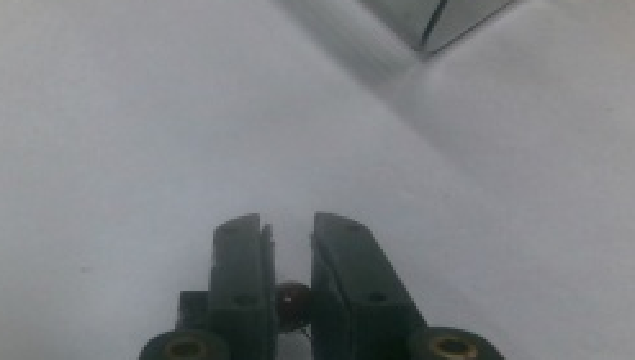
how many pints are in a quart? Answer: there are 2 pints in a quart.
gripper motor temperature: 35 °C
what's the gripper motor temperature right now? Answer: 35 °C
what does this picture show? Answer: a dark gripper with a small, round, dark red object between its jaws, over a pale surface with part of a clear, shiny object at the top.
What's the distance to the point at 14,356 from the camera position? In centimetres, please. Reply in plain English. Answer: The point at 14,356 appears at a camera distance of 10.5 centimeters.
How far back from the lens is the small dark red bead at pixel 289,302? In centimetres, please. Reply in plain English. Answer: The depth at the small dark red bead at pixel 289,302 is 9.6 centimeters.
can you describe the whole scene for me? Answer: two dark gripper jaws come in from the bottom of the view, with a small dark reddish ball between them. the surface below is plain and whitish, and the corner of a clear or shiny object shows at the top, with a faint shadow or reflection beside it. the image is a bit blurry.
